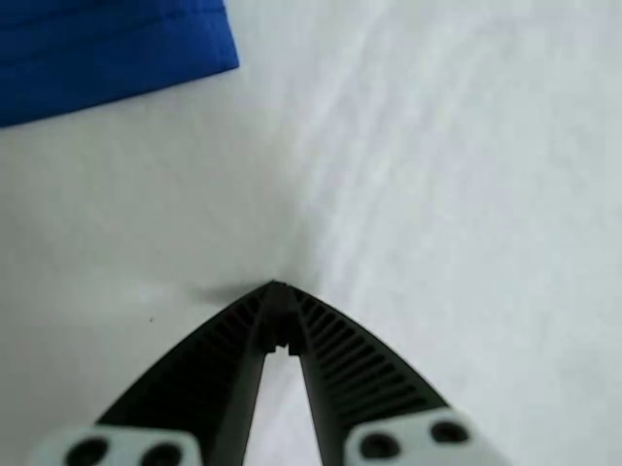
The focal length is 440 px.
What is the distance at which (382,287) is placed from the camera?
4.79 inches

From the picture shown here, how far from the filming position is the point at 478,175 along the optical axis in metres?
0.113

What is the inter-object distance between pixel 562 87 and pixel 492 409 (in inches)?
3.61

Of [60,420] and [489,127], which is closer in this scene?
[489,127]

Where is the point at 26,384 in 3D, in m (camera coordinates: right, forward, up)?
(-0.085, 0.132, -0.046)

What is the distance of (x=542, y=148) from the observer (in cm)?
11.1

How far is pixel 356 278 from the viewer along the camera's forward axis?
0.121m

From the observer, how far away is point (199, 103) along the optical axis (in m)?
0.109

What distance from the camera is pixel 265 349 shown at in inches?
4.32

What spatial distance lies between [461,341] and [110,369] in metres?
0.102

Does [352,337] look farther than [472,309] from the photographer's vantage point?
No

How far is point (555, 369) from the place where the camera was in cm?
12.8

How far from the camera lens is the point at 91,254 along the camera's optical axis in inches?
4.73

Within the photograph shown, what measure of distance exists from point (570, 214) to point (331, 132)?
0.217 feet

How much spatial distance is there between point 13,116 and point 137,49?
36mm

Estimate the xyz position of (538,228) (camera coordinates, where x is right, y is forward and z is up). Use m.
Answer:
(0.060, 0.117, 0.001)

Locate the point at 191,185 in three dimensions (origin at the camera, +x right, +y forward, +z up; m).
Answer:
(-0.031, 0.115, 0.012)

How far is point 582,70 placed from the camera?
0.106m

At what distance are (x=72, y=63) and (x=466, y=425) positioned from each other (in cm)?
11.2

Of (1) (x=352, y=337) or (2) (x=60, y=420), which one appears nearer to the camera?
(1) (x=352, y=337)

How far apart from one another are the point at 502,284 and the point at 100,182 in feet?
0.364
